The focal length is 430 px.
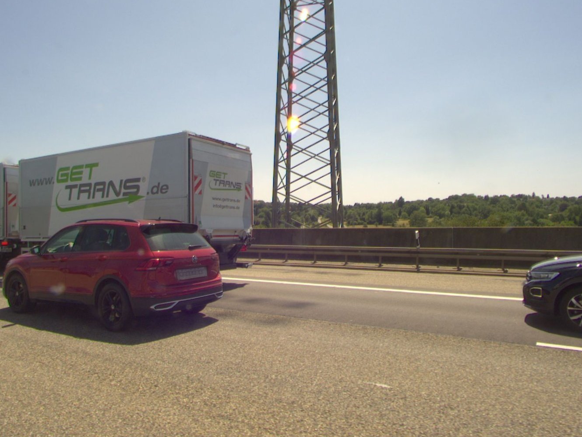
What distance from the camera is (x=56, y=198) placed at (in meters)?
12.5

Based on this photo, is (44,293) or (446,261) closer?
(44,293)

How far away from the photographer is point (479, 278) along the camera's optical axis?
13149 millimetres

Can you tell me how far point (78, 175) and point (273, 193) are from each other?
3194 centimetres

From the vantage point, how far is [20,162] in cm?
1355

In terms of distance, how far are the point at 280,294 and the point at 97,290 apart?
14.5 feet

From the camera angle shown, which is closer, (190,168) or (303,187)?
(190,168)

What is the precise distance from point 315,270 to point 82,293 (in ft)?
32.5

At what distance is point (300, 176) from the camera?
43.3 metres

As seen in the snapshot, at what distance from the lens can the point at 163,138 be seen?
10.4 meters

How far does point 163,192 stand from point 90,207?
9.69 feet

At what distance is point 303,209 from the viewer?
161 feet

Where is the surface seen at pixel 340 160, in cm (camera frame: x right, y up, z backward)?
(552, 618, -4832)

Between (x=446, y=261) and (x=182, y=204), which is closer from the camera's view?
(x=182, y=204)

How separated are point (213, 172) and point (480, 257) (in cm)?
887

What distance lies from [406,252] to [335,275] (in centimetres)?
293

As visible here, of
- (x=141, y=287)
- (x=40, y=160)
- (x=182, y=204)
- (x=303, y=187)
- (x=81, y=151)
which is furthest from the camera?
(x=303, y=187)

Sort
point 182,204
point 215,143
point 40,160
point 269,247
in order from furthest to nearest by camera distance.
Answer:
point 269,247 → point 40,160 → point 215,143 → point 182,204

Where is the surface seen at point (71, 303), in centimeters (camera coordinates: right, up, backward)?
(-350, -130, -669)

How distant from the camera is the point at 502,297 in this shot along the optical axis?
381 inches

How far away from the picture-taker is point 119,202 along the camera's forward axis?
444 inches

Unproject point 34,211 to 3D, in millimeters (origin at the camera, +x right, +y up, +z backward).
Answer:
(-8303, 225, -13594)

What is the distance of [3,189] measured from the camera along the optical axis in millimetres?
14130
